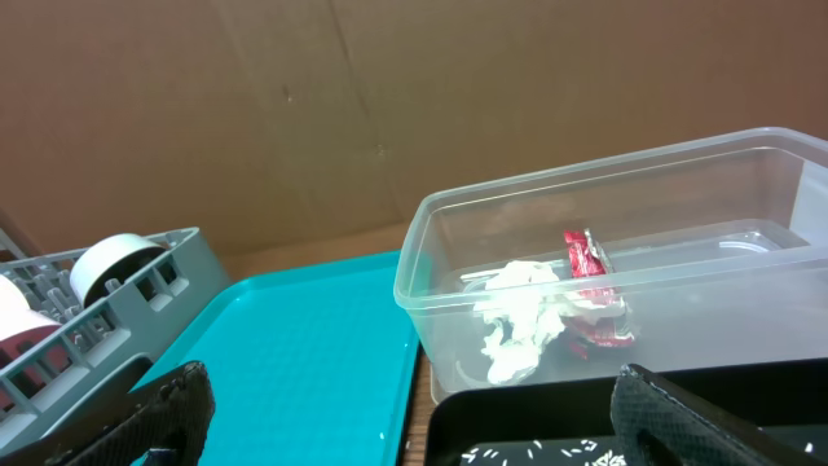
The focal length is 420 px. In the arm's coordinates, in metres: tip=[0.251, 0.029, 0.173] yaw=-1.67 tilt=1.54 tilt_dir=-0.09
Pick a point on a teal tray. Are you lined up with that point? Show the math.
Teal tray: pixel (303, 335)
Where the gripper would land if it went straight down: below the image
Error right in the image ~ -0.173 m
Error up in the image ~ 0.286 m
Image right, in the arm's axes = (cos(yaw), sin(yaw)) = (cos(-1.67), sin(-1.67)) = (-0.099, -0.995)
Image up, in the arm's axes = (-sin(yaw), cos(yaw)) = (0.995, -0.099)
Move = error right * image right + error up * image up = -0.173 * (-0.099, -0.995) + 0.286 * (0.995, -0.099) = (0.302, 0.144) m
Goal = tip + move = (0.251, 0.029) + (0.302, 0.144) = (0.553, 0.173) m
Length of the move = sqrt(0.302**2 + 0.144**2) = 0.335 m
Lined up (within 0.02 m)? 0.335 >= 0.02, so no
